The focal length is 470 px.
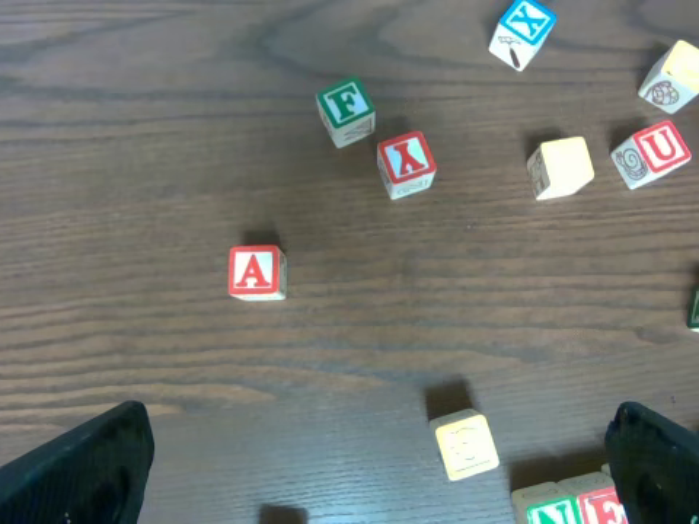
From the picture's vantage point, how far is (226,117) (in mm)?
348

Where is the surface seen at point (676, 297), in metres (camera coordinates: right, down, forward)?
(0.223, 0.024, 0.307)

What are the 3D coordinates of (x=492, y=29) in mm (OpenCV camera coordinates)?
(110, -177, 353)

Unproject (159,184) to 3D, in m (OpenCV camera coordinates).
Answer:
(-0.133, -0.055, 0.340)

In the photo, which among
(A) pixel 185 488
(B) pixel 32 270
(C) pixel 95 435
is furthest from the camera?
(B) pixel 32 270

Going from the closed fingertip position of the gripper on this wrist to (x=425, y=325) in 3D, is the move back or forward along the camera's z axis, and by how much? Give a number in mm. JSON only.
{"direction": "forward", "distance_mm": 217}

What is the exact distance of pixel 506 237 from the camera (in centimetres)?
32.1

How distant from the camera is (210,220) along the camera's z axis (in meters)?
0.333

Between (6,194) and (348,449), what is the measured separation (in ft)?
0.970

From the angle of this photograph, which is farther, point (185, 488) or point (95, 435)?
point (185, 488)

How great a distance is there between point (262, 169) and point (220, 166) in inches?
1.19

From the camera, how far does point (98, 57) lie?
36.2 cm

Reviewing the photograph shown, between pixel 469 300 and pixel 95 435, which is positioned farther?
pixel 469 300

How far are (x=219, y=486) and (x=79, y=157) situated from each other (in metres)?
0.247

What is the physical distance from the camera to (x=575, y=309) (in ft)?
1.013

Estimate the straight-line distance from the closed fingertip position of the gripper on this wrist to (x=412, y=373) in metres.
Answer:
0.218

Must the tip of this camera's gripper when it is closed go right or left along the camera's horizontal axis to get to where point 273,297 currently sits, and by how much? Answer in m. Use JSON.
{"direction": "left", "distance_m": 0.053}

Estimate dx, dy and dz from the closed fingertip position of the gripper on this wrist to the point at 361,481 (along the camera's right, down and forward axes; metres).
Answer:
(0.004, 0.103, 0.200)

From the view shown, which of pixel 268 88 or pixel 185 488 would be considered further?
pixel 268 88

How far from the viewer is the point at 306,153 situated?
13.36 inches

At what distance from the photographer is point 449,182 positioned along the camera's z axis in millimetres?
330

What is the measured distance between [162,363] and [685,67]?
1.322 ft

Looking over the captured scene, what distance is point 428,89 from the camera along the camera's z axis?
345 mm

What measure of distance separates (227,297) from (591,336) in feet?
0.802

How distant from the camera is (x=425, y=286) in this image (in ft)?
1.040

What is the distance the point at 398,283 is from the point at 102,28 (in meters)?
0.296

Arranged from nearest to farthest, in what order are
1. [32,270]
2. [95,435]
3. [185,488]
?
[95,435] → [185,488] → [32,270]
